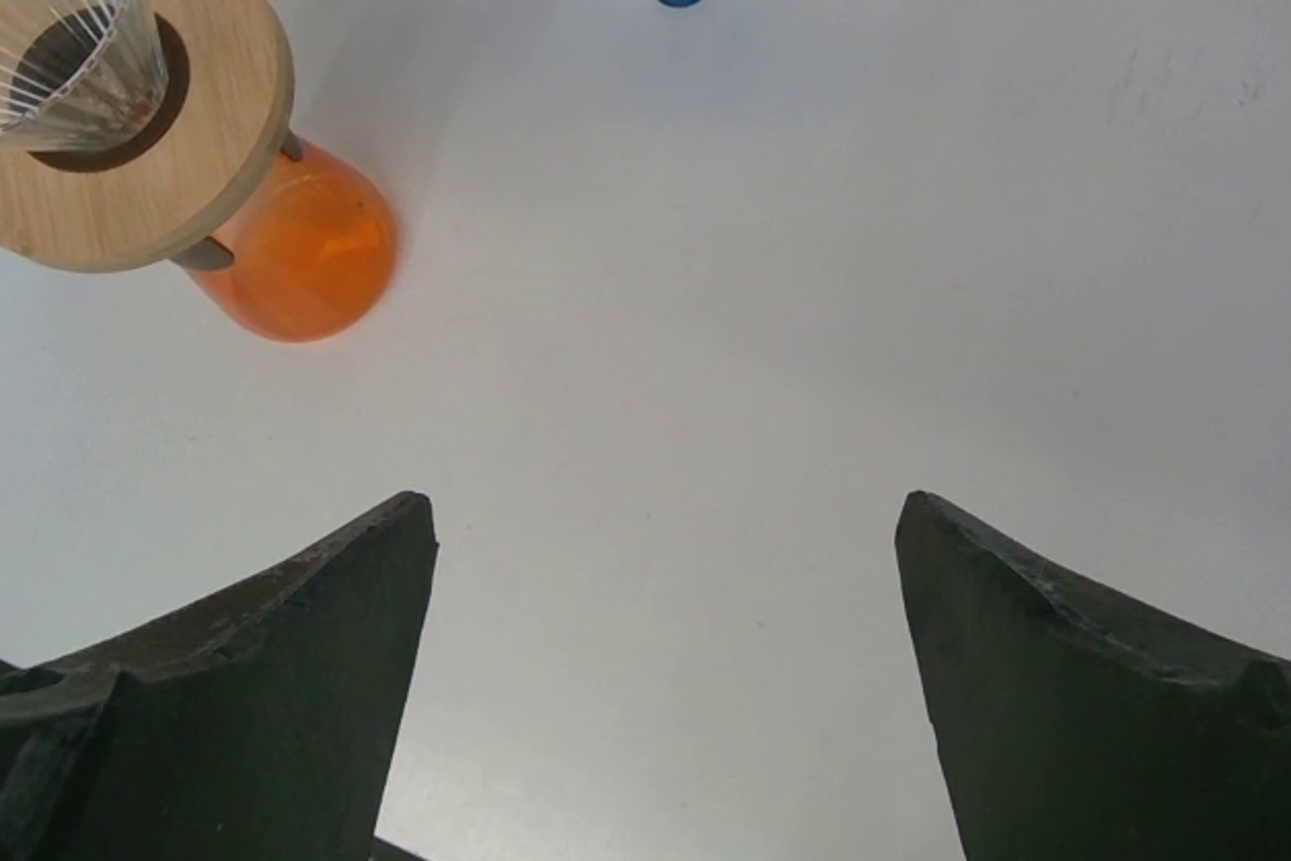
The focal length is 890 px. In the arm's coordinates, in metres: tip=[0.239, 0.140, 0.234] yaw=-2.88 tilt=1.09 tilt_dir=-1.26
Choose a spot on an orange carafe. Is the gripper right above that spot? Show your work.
Orange carafe: pixel (307, 237)
Spot straight below the gripper: (718, 552)
Gap right in the image ≈ -0.170 m
Gap up in the image ≈ 0.128 m
Image right, in the arm's axes = (cos(yaw), sin(yaw)) = (cos(-2.88), sin(-2.88)) = (-0.966, -0.259)
Image up, in the arm's axes = (-sin(yaw), cos(yaw)) = (0.259, -0.966)
Move = gap right · image right + gap up · image up = -0.170 · (-0.966, -0.259) + 0.128 · (0.259, -0.966) = (0.197, -0.080) m
Target = tip + move = (0.239, 0.140) + (0.197, -0.080) = (0.436, 0.060) m
Distance to move = √(0.197² + (-0.080)²) = 0.213 m
Lined up (within 0.02 m)? 0.213 ≥ 0.02, so no
